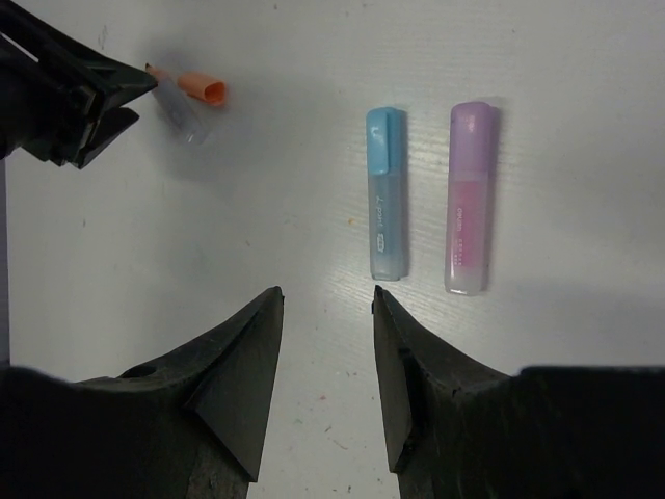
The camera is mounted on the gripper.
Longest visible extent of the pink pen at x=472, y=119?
11.7 cm.
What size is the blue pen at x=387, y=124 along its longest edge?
11.7 cm.
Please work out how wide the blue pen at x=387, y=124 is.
2.3 cm.
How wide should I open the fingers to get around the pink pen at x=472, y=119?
2.3 cm.
